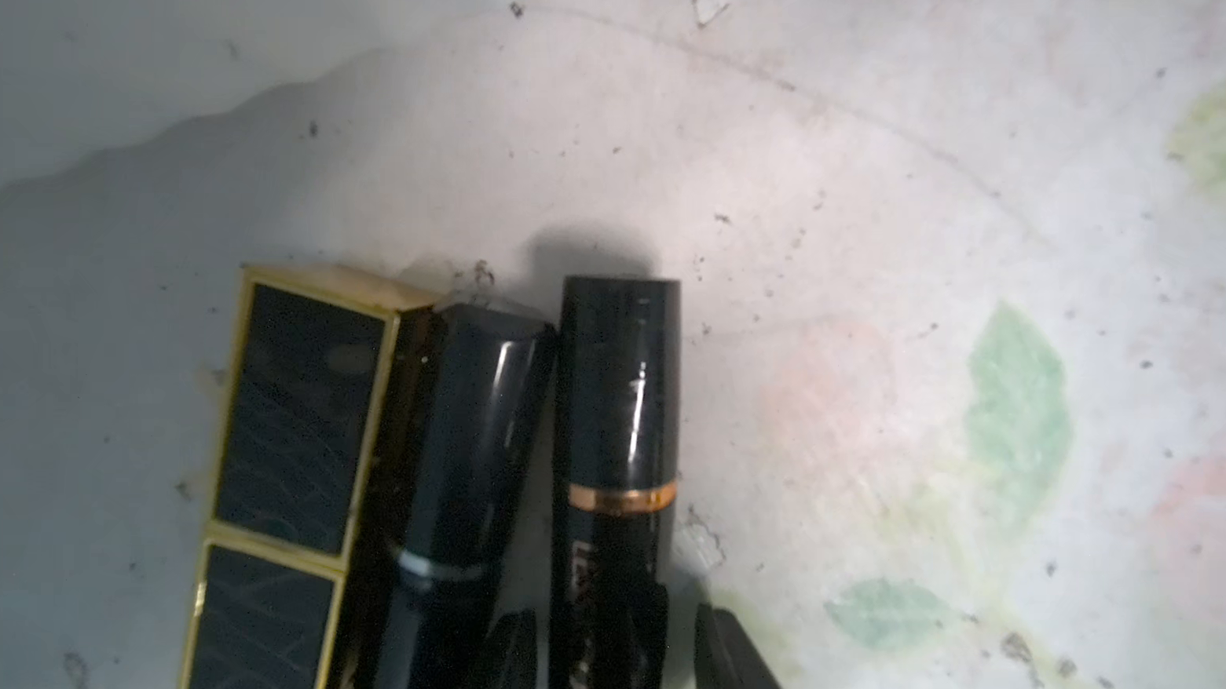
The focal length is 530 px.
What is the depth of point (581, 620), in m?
0.079
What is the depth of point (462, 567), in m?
0.078
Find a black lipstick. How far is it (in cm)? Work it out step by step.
Pixel: (618, 363)
Opposite edges: (554, 517), (673, 521)
Span in the image = √((673 - 554)² + (521 - 517)²) = 119 px
True span ≈ 1.8 cm
Depth = focal length · true span / span in the image = 530 · 1.8 / 119 = 8.0 cm
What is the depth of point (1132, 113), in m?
0.083
